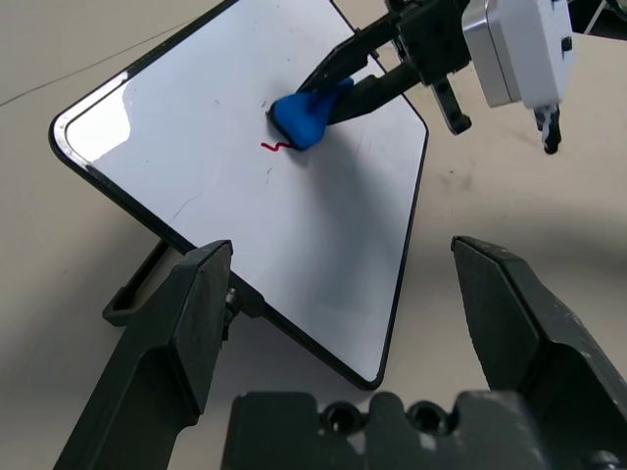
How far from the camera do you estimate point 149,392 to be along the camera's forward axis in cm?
7.3

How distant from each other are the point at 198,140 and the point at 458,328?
0.195 m

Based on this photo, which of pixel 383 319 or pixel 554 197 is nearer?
pixel 383 319

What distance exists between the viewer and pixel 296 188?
23.2 centimetres

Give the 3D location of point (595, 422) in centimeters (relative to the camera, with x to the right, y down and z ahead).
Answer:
(4.7, 3.1, 6.4)

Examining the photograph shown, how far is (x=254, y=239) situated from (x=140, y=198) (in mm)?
58

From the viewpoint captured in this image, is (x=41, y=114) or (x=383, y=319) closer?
(x=383, y=319)

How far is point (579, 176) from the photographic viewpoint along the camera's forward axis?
14.62 inches

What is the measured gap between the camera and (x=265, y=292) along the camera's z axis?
19.0cm

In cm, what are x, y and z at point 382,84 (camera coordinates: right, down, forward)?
(4.2, -9.6, 24.1)

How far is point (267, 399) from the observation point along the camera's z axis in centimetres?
6.2

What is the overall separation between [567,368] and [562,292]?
0.245 meters

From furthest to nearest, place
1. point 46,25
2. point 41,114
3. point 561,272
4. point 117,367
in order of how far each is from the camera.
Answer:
1. point 46,25
2. point 41,114
3. point 561,272
4. point 117,367

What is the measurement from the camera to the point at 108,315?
0.732 feet

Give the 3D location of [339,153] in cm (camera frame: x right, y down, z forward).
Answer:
(1.8, -6.1, 27.7)

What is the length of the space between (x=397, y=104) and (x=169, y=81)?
0.791ft

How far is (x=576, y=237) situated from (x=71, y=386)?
0.371 meters

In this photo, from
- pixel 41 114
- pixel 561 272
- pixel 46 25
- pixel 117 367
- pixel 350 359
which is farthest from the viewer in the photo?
pixel 46 25

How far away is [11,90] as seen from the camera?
393 millimetres

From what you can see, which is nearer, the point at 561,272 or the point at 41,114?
the point at 561,272

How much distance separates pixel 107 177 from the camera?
0.155 m

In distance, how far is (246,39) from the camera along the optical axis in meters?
0.246

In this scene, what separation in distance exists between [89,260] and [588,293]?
354 millimetres
